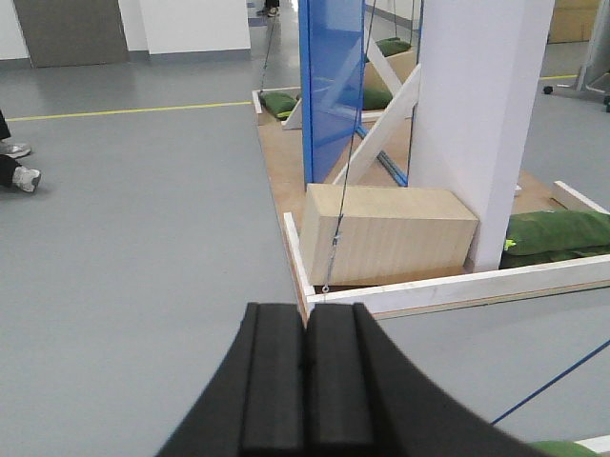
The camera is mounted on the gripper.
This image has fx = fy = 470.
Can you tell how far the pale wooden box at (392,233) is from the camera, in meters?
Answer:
1.39
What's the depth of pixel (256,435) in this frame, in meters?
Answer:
0.08
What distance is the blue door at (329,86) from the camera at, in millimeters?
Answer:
2102
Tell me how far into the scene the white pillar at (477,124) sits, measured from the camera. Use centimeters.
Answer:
140
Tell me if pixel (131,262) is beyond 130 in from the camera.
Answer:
No
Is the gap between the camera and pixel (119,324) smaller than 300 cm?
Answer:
Yes
